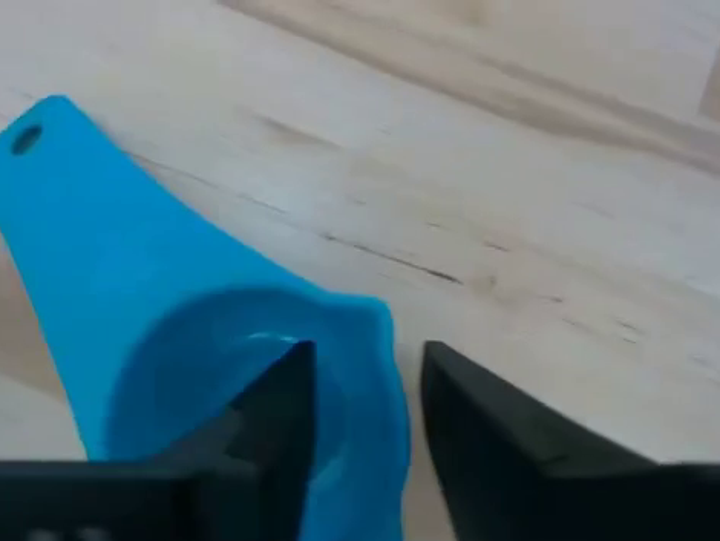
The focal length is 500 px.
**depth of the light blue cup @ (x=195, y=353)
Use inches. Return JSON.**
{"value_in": 4.2}

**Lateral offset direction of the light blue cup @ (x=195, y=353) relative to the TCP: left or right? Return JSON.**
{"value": "left"}

